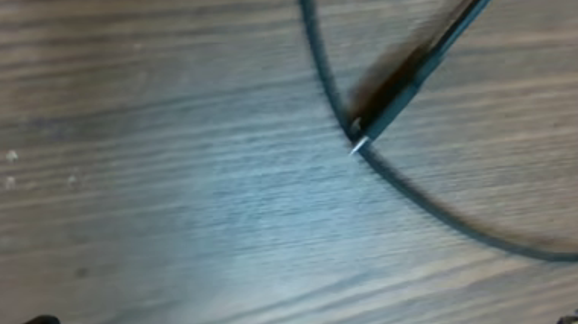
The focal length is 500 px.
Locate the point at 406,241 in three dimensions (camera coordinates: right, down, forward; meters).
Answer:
(0.049, 0.033, 0.201)

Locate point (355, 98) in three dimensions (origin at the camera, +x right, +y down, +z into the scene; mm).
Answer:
(22, -21, 166)

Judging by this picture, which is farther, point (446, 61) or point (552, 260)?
point (552, 260)

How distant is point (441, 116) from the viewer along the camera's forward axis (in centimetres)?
17.2

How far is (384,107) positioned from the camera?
166 millimetres

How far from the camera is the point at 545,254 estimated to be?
210 millimetres

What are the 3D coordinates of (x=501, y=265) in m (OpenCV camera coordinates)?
(0.093, 0.046, 0.212)

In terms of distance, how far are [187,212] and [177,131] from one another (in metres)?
0.034

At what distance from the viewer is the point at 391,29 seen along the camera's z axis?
0.509 feet

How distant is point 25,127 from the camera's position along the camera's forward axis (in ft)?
0.540

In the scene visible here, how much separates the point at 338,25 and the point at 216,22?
37 millimetres

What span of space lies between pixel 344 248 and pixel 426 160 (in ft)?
0.164

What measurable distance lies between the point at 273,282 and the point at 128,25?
0.379 feet

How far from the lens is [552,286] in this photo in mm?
221

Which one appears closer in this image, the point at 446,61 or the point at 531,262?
the point at 446,61

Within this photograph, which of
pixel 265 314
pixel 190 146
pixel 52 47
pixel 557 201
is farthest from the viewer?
pixel 265 314

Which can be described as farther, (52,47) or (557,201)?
(557,201)

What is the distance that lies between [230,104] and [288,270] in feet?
0.254

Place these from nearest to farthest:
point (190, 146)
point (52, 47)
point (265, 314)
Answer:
point (52, 47), point (190, 146), point (265, 314)

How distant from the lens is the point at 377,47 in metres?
0.158

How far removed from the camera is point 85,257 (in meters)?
0.194

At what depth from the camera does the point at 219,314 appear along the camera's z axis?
0.216 m

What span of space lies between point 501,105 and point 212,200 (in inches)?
4.31
